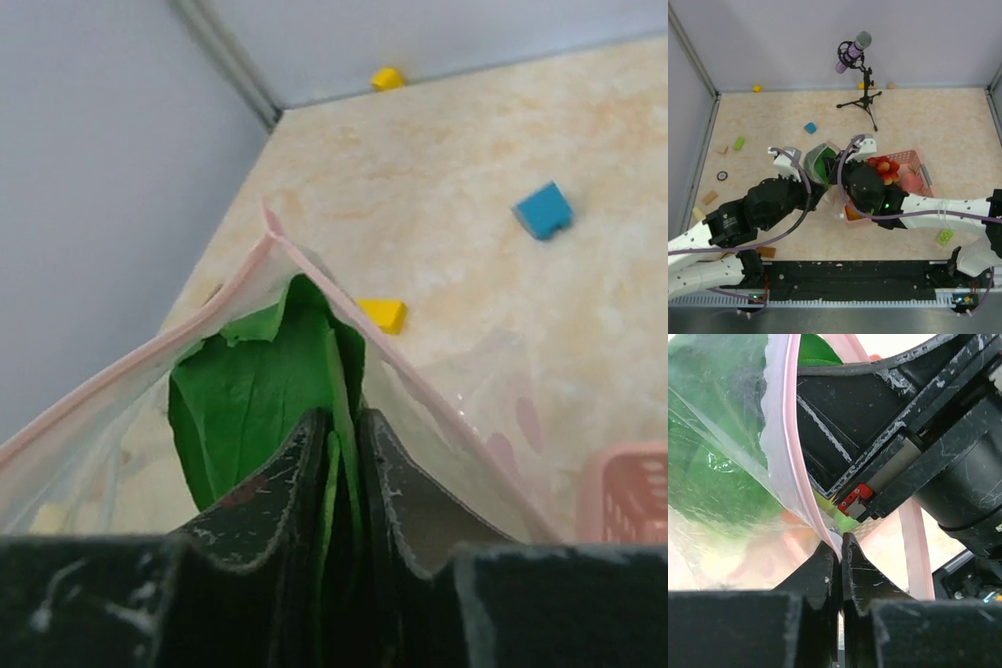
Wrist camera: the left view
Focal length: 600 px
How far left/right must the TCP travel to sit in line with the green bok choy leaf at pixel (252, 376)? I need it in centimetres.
left by 2.4 cm
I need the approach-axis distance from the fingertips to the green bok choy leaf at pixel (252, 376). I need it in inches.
0.4 in
